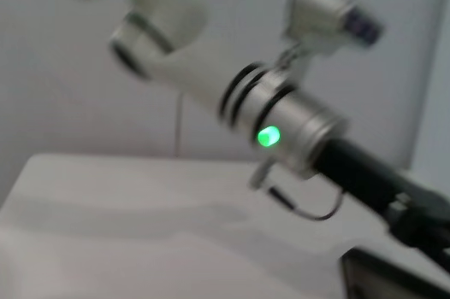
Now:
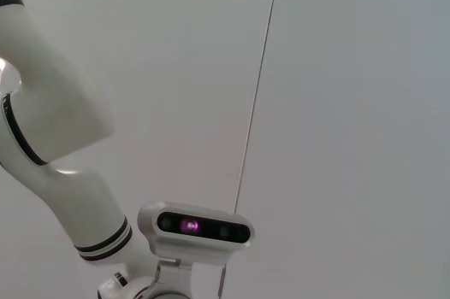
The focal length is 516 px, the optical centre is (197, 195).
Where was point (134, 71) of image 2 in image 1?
out of view
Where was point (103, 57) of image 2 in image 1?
out of view
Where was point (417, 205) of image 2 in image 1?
out of view
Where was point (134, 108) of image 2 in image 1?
out of view
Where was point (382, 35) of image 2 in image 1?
out of view
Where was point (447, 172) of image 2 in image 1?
out of view
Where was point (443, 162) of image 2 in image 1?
out of view
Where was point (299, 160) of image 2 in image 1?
out of view
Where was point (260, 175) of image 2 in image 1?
out of view
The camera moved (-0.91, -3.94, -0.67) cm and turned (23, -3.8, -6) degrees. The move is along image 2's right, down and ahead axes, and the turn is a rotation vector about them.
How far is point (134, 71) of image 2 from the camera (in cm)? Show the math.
Same point in image 1: out of view, so can't triangulate
Estimated depth ≈ 74.6 cm
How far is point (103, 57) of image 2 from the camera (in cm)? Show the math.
Same point in image 1: out of view, so can't triangulate
Estimated depth ≈ 74.5 cm
